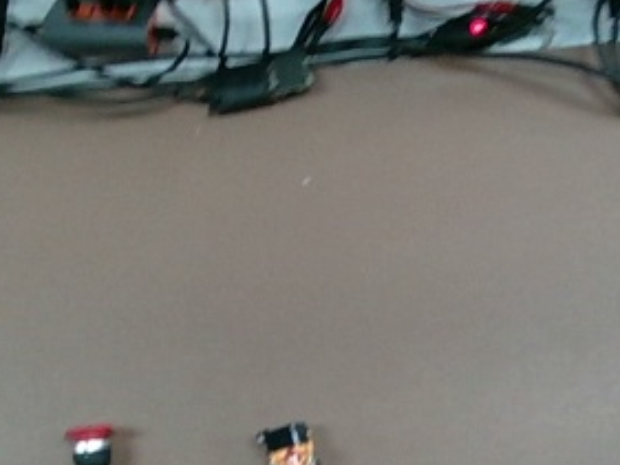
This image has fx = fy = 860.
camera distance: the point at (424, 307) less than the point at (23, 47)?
yes
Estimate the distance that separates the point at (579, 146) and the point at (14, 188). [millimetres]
482
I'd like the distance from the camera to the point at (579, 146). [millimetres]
711
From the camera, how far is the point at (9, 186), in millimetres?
766
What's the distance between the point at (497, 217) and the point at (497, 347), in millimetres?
108
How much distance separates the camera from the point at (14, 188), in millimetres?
765
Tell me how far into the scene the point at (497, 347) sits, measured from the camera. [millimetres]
672
